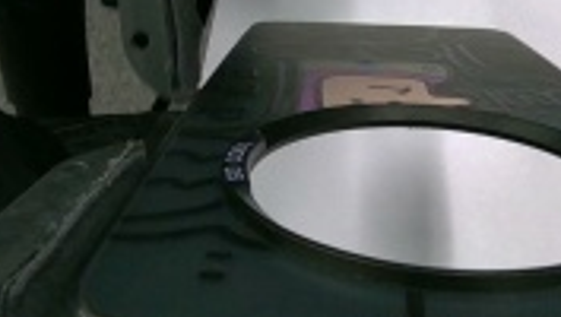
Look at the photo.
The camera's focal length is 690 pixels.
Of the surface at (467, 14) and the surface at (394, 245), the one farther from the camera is the surface at (467, 14).
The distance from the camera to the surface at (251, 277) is 3in.
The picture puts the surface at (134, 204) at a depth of 3in.
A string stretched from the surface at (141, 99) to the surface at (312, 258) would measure 43in.
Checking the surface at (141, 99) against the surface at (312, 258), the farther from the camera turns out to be the surface at (141, 99).
